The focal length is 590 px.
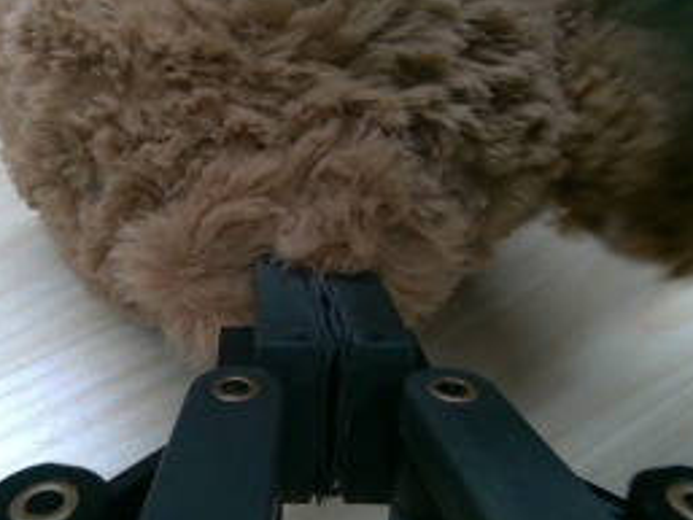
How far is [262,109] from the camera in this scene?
0.320ft

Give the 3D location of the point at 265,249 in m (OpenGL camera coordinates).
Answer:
(-0.014, 0.002, -0.097)

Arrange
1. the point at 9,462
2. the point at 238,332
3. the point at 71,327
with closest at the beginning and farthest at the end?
the point at 238,332 < the point at 9,462 < the point at 71,327

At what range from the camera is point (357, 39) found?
97 millimetres

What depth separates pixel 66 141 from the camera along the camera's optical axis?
114 mm

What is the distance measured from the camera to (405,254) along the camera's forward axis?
0.100 metres

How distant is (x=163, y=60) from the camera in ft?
0.320

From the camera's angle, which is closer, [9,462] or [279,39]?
[279,39]

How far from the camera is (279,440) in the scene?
6.3 centimetres

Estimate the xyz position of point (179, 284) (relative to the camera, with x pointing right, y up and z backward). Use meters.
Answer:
(-0.030, -0.004, -0.101)

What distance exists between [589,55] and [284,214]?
58mm

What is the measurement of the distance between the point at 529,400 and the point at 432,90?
11.5 centimetres

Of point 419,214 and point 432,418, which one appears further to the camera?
point 419,214

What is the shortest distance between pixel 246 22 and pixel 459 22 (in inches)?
1.37

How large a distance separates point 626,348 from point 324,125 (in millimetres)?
148

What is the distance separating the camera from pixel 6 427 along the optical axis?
5.65 inches

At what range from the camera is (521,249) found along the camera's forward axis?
222 millimetres

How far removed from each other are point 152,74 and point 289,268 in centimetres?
4.3

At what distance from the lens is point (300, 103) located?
0.097 m

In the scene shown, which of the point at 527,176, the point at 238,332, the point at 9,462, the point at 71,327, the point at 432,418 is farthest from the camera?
the point at 71,327

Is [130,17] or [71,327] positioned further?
[71,327]

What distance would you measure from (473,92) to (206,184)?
0.152ft

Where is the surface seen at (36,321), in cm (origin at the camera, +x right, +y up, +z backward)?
(-9.4, -1.9, -16.5)
